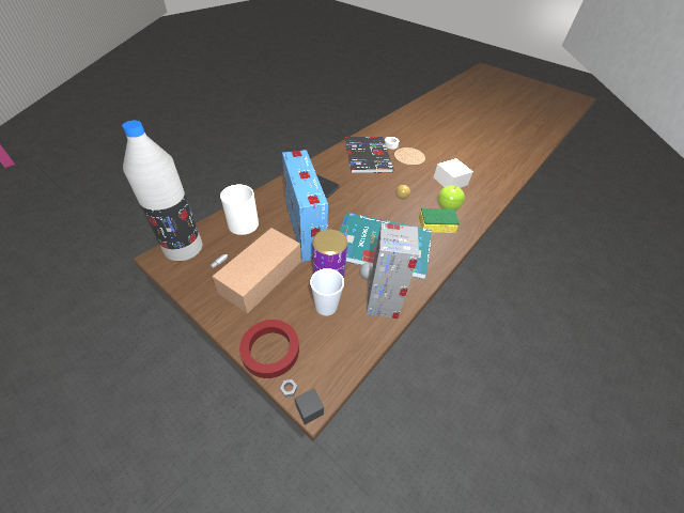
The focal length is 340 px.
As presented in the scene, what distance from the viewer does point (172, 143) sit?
243.2cm

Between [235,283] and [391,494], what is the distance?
0.931 meters

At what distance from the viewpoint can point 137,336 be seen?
4.756ft

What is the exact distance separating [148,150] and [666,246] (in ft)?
8.680

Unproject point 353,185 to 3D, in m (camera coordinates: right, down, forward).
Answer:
(0.034, -0.213, 1.030)

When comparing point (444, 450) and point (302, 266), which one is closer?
point (302, 266)

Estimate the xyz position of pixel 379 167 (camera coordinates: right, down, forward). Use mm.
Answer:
(119, -279, 1077)

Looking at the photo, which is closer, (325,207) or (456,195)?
(325,207)

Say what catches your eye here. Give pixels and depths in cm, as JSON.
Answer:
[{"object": "box", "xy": [452, 173], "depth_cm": 101.0}, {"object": "bottle", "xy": [160, 193], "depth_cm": 66.2}, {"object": "cup", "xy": [327, 285], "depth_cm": 72.6}]

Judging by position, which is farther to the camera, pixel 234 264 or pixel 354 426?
pixel 354 426

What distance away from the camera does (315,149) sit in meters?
2.492

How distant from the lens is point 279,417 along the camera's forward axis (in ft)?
4.162

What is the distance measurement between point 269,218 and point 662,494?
5.240 feet

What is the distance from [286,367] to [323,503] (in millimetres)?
762

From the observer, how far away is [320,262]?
0.723 metres

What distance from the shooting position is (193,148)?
2412 mm

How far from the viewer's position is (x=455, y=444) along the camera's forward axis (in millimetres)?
1243

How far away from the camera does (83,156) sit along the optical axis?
2271 millimetres
